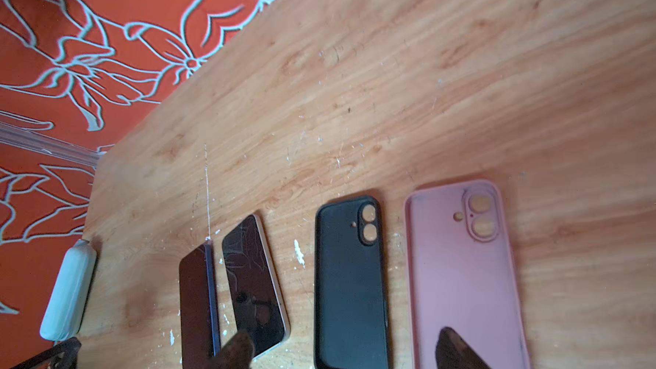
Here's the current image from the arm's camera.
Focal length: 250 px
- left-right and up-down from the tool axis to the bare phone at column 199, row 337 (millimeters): left: 192, then down: 204
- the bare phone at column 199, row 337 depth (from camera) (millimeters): 322
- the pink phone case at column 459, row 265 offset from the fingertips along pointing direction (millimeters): 88
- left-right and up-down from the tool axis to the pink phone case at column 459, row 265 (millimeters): right: 87, then down: 39
